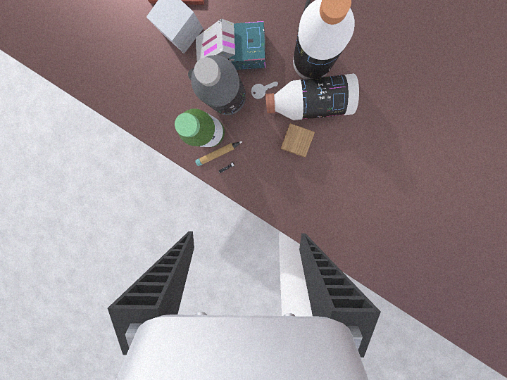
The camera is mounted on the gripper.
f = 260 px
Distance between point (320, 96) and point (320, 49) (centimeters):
7 centimeters
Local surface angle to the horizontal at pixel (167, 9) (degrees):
0 degrees
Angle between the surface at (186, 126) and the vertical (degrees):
90 degrees
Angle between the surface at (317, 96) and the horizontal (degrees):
6 degrees
